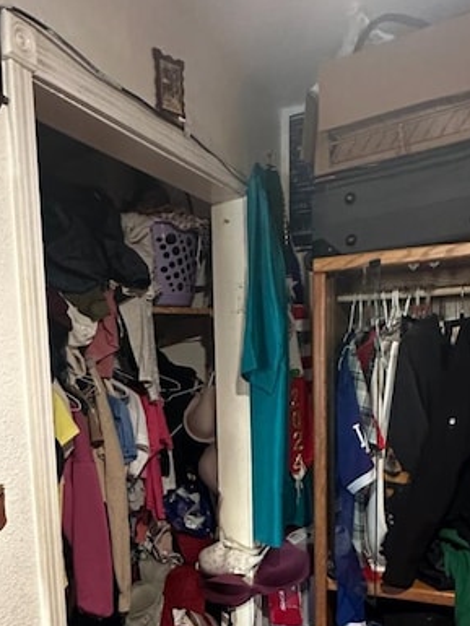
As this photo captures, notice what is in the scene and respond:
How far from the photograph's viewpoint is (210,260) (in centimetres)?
223

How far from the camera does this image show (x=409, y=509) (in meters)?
1.64

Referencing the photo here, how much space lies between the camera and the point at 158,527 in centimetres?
199

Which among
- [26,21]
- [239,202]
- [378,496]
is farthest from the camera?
[239,202]

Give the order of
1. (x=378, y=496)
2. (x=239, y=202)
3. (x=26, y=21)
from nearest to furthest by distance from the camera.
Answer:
(x=26, y=21), (x=378, y=496), (x=239, y=202)

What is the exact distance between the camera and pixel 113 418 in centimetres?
180

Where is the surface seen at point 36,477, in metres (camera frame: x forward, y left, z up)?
(1.12, 0.36, -0.30)

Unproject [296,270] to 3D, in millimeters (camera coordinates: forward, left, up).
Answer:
(2144, -193, 116)

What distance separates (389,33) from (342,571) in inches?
54.6

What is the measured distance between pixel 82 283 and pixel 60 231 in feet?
0.47

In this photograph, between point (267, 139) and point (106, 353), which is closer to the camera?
point (106, 353)

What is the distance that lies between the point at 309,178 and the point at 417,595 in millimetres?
1296

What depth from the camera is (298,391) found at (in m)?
1.97

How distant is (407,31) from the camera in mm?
1782

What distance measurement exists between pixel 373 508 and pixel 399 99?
1019 mm

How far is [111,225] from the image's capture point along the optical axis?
1.88 m

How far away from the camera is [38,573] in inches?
43.3

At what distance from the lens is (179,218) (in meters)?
2.08

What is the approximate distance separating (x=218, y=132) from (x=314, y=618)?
1424 millimetres

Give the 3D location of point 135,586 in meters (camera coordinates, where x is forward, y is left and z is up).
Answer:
(1.88, 0.31, -0.86)

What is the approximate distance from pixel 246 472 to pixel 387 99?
108 centimetres

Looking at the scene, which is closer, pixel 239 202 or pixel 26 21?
pixel 26 21

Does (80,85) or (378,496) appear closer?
(80,85)
